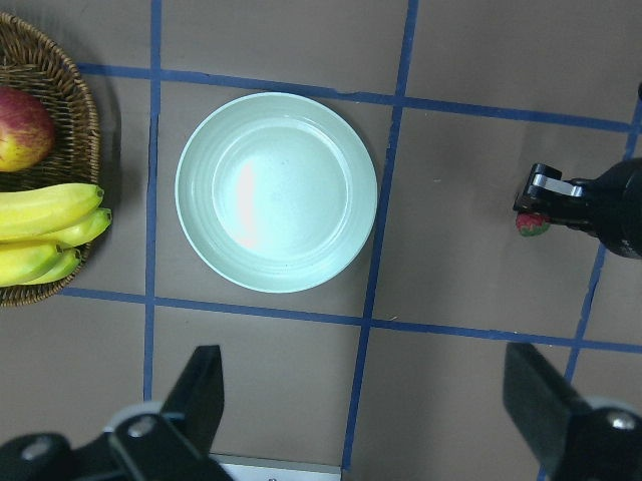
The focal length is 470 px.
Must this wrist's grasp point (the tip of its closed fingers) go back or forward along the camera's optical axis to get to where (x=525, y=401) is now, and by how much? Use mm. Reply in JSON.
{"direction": "back", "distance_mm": 30}

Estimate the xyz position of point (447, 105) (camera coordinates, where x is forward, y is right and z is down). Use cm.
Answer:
(45.8, 11.6, -13.0)

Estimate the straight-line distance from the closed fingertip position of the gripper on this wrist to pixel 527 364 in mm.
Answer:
53

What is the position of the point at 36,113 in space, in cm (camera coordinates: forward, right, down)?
(41.4, -25.9, -11.1)

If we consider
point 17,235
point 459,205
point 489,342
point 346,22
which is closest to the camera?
point 17,235

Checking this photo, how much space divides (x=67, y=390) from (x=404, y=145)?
0.47 metres

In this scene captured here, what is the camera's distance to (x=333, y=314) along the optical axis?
1.688ft

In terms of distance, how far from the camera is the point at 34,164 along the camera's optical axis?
437 millimetres

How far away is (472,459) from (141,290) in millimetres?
434

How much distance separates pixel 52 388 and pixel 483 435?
0.50 m

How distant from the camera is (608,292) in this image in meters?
0.51

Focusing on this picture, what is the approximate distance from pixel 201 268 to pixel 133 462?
0.42 meters

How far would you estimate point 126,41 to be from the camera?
1.451 feet

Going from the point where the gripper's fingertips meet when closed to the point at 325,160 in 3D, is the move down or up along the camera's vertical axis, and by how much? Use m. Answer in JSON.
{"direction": "up", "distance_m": 0.116}

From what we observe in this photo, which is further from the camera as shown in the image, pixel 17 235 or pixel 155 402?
pixel 155 402

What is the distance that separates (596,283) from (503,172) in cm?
16.5

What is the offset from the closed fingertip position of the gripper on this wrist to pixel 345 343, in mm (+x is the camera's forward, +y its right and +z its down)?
(364, 7, 78)

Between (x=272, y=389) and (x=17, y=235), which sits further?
(x=272, y=389)

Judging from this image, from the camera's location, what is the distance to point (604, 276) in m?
0.51

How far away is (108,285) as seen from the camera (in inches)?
19.85

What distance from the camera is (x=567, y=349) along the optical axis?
527mm

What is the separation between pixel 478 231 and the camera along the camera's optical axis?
49.1cm

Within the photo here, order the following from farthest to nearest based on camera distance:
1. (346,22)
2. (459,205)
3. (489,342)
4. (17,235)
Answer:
(489,342)
(459,205)
(346,22)
(17,235)

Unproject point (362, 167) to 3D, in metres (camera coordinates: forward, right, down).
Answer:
(0.457, 0.033, -0.069)

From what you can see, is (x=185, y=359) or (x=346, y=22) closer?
(x=346, y=22)

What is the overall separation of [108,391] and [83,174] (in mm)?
252

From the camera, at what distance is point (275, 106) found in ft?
1.45
